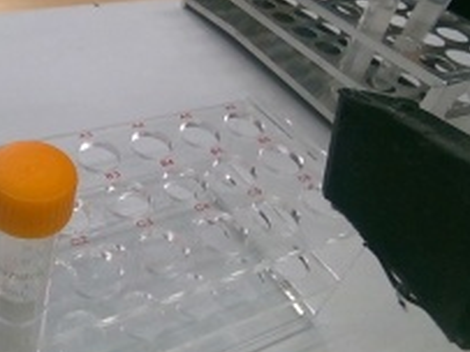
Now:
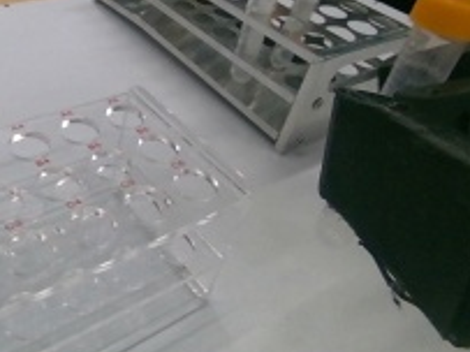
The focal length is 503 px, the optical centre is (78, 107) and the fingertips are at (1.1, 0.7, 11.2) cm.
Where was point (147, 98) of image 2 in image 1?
[264, 107]
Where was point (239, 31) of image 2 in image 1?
[344, 47]
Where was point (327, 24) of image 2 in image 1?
[447, 47]
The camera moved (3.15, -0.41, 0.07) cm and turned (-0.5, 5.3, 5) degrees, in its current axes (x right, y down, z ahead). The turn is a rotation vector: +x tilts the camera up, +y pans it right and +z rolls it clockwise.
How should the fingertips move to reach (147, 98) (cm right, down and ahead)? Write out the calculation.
Match in image 1: (264, 107)
Lens distortion: small
Without the rotation = (264, 107) rotated by (0.5, -5.3, -5) degrees = (212, 89)
Shift in x = 212 - 147 = 65 px
Pixels from centre = 212 - 78 = 134 px
Depth = (focal length * move right - pixels from centre * move ahead) / shift = (503 * 3.15 - 134 * 0.07) / 65 = (1584.45 - 9.38) / 65 = 1575.07 / 65 = 24.2 cm
Right of the camera = (x - centre x) * depth / focal length = (147 - 78) * 24.2 / 503 = 3.3 cm
Down from the camera = (y - centre y) * depth / focal length = (98 - 107) * 24.2 / 503 = -0.4 cm
From the fingertips = (right, down, depth) - fingertips = (3.3, -0.4, 24.2) - (1.1, 0.7, 11.2) = (2.2, -1.1, 13.0) cm
Would closing now pinch that exact spot? no
